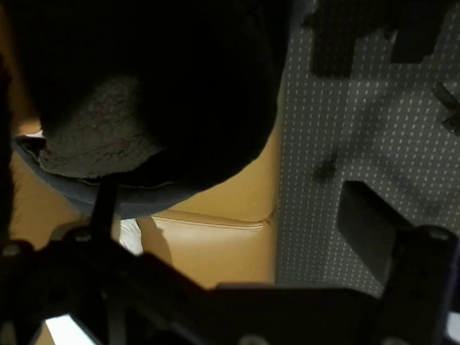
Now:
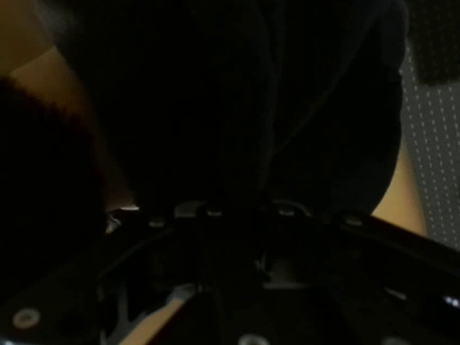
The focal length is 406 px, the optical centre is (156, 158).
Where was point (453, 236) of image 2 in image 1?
[299, 205]
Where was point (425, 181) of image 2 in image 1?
[292, 157]
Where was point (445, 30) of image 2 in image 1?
[343, 32]
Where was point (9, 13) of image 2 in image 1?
out of view
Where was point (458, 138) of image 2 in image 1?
[325, 127]
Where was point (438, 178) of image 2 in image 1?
[302, 156]
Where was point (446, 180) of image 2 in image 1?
[307, 160]
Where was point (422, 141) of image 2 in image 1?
[298, 123]
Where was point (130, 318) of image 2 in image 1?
on the gripper
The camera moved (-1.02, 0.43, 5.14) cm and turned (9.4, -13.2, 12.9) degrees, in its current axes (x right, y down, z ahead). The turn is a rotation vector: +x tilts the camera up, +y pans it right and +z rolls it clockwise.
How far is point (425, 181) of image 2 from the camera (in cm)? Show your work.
Match in image 1: (292, 157)
Lens distortion: small
Corrected for the turn = (292, 157) rotated by (-9.4, 13.2, -12.9) degrees = (411, 182)
Parallax in x = 411 − 425 = -14 px
Pixels from centre = 411 − 156 = 255 px
Depth = (focal length × move right − pixels from centre × move ahead) / parallax = (406 × (-1.02) − 255 × 5.14) / (-14) = (-414.12 − 1310.7) / (-14) = -1724.82 / (-14) = 123.2 cm
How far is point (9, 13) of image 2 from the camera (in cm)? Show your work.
Match in image 1: out of view, so can't triangulate
Depth by eye ≈ 67.3 cm
